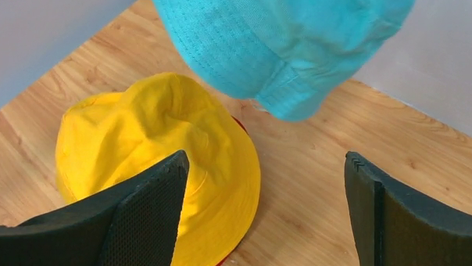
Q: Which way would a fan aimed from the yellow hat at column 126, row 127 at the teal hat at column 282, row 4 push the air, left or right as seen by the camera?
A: right
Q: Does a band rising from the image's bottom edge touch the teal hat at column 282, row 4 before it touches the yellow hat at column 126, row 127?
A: no
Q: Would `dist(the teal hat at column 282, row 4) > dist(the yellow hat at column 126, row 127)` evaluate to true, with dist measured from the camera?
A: no
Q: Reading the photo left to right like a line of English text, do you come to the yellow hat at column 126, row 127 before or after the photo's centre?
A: before
